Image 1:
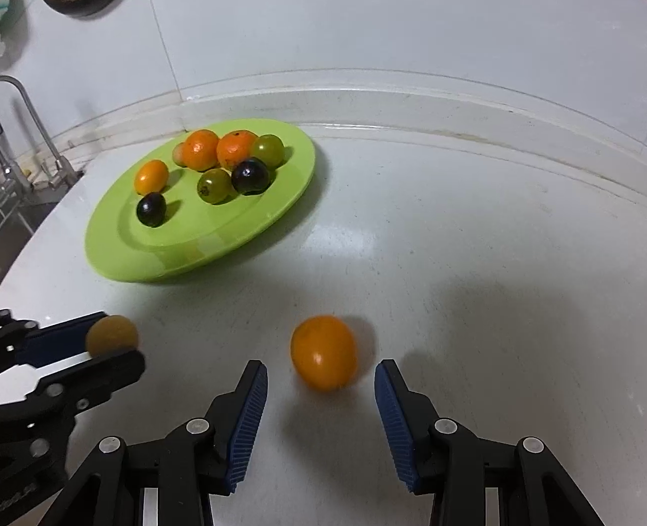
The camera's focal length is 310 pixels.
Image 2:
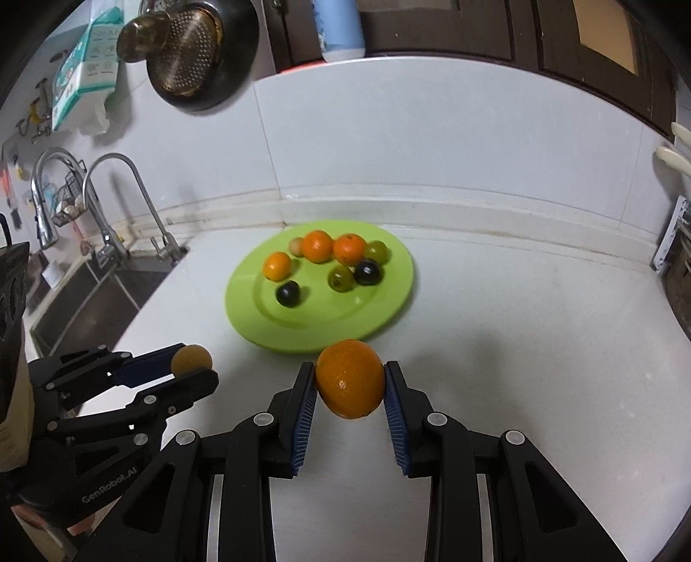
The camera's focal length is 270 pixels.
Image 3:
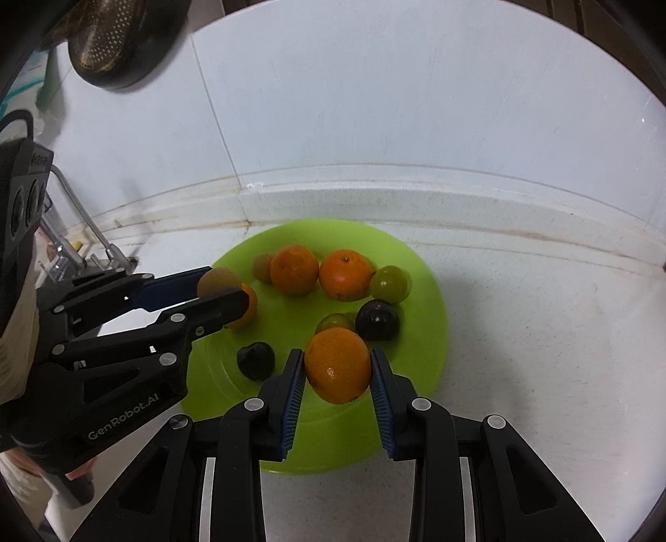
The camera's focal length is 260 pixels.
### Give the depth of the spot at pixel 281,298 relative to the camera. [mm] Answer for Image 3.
213 mm.

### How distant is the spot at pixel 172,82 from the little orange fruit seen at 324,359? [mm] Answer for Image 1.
387 mm.

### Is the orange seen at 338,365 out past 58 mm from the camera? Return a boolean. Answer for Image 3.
True

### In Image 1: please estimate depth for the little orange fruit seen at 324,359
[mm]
124 mm.

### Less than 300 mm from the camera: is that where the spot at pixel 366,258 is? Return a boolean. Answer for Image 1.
True

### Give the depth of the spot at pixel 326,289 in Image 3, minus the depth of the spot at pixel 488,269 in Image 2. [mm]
-100 mm.

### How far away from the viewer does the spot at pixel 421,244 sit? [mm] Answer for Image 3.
239 mm.

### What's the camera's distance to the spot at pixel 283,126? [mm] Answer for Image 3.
208 mm.

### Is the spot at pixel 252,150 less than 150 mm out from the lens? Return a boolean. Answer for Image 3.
False

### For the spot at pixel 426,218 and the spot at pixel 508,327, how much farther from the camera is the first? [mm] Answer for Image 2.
125 mm.

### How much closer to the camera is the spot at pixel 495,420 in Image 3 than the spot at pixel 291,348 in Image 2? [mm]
166 mm.

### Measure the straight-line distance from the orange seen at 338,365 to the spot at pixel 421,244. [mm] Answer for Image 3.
176 mm.

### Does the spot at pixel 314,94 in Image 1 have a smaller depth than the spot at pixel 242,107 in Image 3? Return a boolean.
False

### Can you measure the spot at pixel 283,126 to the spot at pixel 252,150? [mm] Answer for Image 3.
47 mm.

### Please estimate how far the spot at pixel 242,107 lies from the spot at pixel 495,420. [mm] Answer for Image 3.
291 mm.

